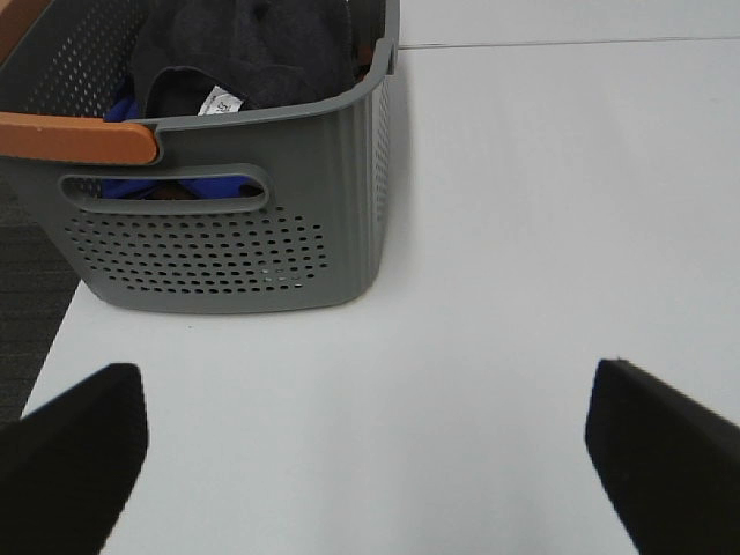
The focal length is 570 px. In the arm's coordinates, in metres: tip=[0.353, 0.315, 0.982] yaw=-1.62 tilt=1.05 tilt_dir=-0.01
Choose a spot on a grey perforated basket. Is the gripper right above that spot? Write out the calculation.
Grey perforated basket: pixel (231, 248)
Going straight down, the gripper lands: below the image
Offset right in the image ≈ -0.096 m
Offset up in the image ≈ 0.187 m
Image right, in the arm's axes = (cos(yaw), sin(yaw)) = (cos(-1.62), sin(-1.62)) = (-0.049, -0.999)
Image up, in the arm's axes = (-sin(yaw), cos(yaw)) = (0.999, -0.049)
Move = offset right × image right + offset up × image up = -0.096 × (-0.049, -0.999) + 0.187 × (0.999, -0.049) = (0.192, 0.087) m
Goal = tip + move = (0.353, 0.315) + (0.192, 0.087) = (0.545, 0.402) m
Distance to move = √(0.192² + 0.087²) = 0.211 m
Lined up (within 0.02 m)? 0.211 ≥ 0.02, so no
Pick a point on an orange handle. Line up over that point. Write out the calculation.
Orange handle: pixel (75, 139)
Going straight down, the gripper lands: below the image
Offset right in the image ≈ -0.154 m
Offset up in the image ≈ 0.181 m
Image right, in the arm's axes = (cos(yaw), sin(yaw)) = (cos(-1.62), sin(-1.62)) = (-0.049, -0.999)
Image up, in the arm's axes = (-sin(yaw), cos(yaw)) = (0.999, -0.049)
Move = offset right × image right + offset up × image up = -0.154 × (-0.049, -0.999) + 0.181 × (0.999, -0.049) = (0.188, 0.145) m
Goal = tip + move = (0.353, 0.315) + (0.188, 0.145) = (0.541, 0.460) m
Distance to move = √(0.188² + 0.145²) = 0.237 m
Lined up already (within 0.02 m)? 0.237 ≥ 0.02, so no
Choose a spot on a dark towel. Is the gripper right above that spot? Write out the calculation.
Dark towel: pixel (254, 52)
Going straight down, the gripper lands: below the image
Offset right in the image ≈ -0.106 m
Offset up in the image ≈ 0.400 m
Image right, in the arm's axes = (cos(yaw), sin(yaw)) = (cos(-1.62), sin(-1.62)) = (-0.049, -0.999)
Image up, in the arm's axes = (-sin(yaw), cos(yaw)) = (0.999, -0.049)
Move = offset right × image right + offset up × image up = -0.106 × (-0.049, -0.999) + 0.400 × (0.999, -0.049) = (0.405, 0.086) m
Goal = tip + move = (0.353, 0.315) + (0.405, 0.086) = (0.758, 0.401) m
Distance to move = √(0.405² + 0.086²) = 0.414 m
Lined up (within 0.02 m)? 0.414 ≥ 0.02, so no
